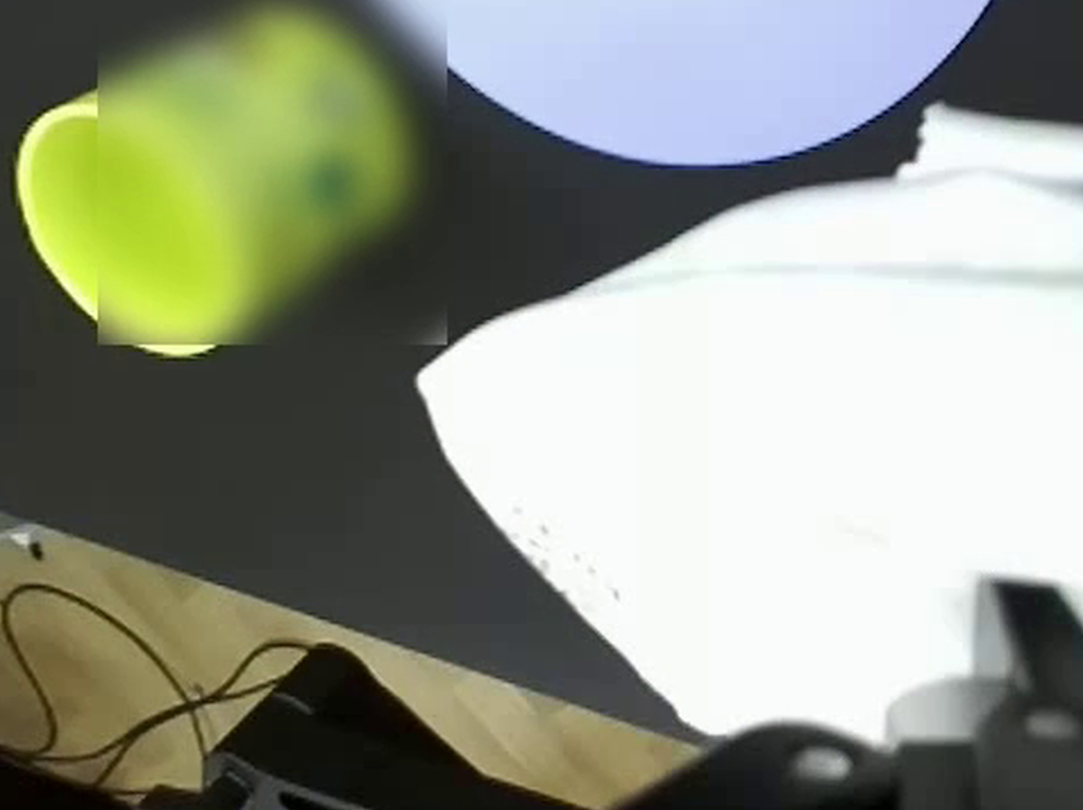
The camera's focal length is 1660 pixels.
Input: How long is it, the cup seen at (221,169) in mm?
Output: 132 millimetres
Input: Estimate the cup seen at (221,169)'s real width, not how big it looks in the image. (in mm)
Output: 89 millimetres
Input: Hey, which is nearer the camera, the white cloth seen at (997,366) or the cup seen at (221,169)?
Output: the white cloth
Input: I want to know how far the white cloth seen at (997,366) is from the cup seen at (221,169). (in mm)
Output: 409 millimetres
